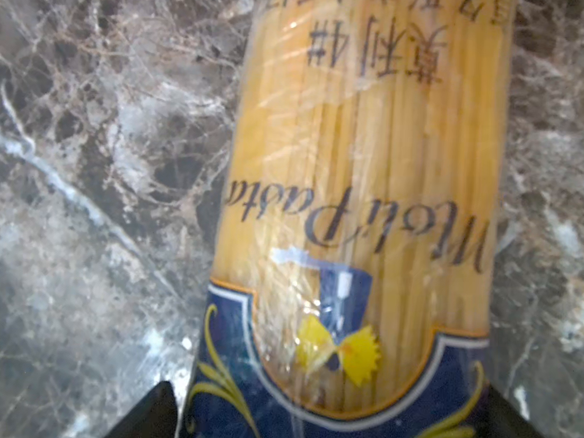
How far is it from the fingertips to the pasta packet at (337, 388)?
3.7 centimetres.
